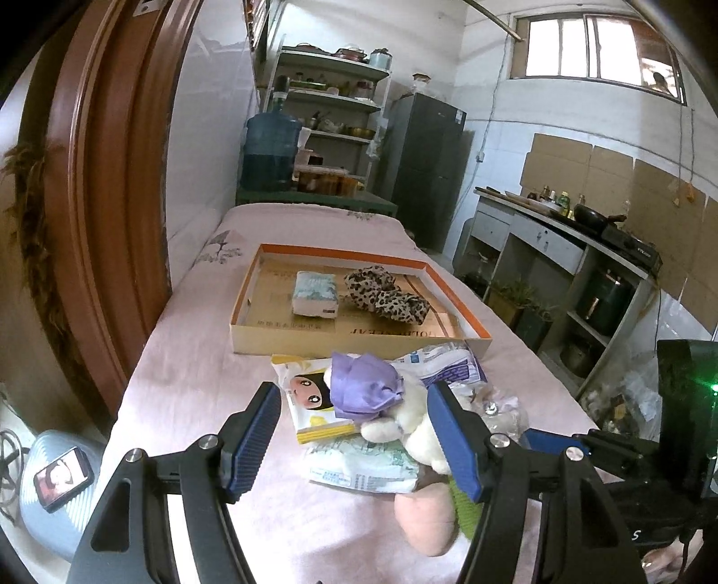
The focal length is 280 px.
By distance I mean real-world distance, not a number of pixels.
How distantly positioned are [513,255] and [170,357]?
167.4 centimetres

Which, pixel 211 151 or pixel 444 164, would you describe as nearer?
pixel 211 151

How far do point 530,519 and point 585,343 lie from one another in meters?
1.347

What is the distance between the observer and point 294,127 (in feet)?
3.428

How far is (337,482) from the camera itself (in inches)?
5.92

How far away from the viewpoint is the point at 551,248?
1.078m

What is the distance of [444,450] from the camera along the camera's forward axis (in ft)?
0.305

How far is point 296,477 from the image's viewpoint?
0.531 feet

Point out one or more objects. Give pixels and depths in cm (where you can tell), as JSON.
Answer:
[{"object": "small tissue pack", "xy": [317, 294], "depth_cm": 31.1}, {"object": "orange-rimmed cardboard tray", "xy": [359, 348]}, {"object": "white plush toy", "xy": [418, 427], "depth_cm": 15.4}, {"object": "leopard-print cloth", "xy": [386, 292], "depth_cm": 34.6}, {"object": "yellow cartoon-face packet", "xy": [310, 400], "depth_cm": 19.7}, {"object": "pink round plush", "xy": [426, 521], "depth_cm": 12.2}]

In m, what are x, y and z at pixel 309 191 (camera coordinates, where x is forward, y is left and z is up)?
(1.240, 0.224, 0.599)

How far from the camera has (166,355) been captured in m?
0.226

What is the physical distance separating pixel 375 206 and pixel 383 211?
0.046 meters

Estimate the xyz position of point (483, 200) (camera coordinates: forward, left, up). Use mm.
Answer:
(1504, -813, 717)

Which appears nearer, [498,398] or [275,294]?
[498,398]

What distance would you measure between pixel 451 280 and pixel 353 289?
11.68 inches

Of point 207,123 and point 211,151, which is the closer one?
point 207,123

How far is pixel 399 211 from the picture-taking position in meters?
2.329

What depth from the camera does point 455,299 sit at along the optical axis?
1.297 ft
